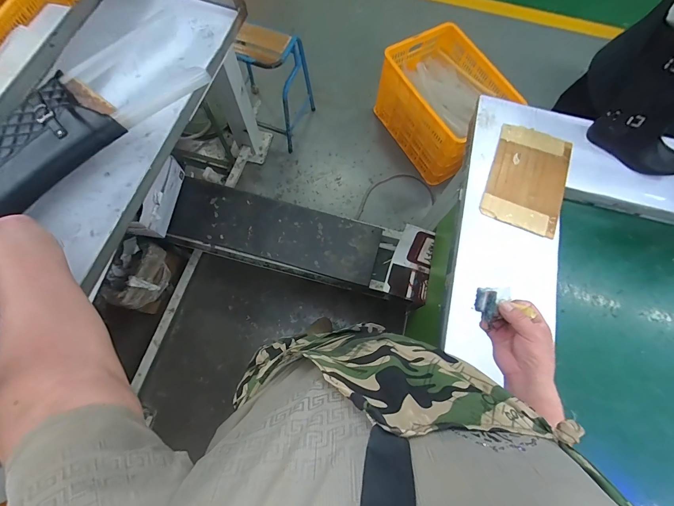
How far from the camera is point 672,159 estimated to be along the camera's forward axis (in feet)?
2.749

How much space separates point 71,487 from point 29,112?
1.805 ft

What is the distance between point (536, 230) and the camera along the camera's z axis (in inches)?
31.67

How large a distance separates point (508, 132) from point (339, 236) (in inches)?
26.65

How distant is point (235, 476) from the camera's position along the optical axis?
7.59 inches

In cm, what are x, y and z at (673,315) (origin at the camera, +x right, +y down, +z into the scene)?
(84.7, 15.7, 78.9)

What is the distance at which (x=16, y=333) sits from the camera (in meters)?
0.302

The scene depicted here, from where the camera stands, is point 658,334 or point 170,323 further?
point 170,323

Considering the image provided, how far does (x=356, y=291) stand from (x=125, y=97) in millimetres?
1131

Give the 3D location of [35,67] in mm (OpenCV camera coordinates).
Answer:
(-560, -345, 582)

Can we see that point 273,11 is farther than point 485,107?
Yes

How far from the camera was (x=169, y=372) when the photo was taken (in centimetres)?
140.2

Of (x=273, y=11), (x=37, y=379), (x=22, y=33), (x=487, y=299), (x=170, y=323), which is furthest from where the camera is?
(x=273, y=11)

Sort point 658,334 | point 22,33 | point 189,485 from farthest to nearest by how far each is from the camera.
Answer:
1. point 22,33
2. point 658,334
3. point 189,485

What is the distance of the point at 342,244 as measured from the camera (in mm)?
1271

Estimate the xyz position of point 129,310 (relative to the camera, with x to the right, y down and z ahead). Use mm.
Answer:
(-892, 246, 1347)

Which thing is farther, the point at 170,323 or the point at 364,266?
the point at 170,323

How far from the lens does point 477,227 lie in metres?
0.819

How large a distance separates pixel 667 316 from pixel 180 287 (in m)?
1.713

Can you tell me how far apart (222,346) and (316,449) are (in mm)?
1420

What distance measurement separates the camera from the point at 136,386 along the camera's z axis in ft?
4.316

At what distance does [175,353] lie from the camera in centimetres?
143.6

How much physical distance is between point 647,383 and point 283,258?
43.66 inches
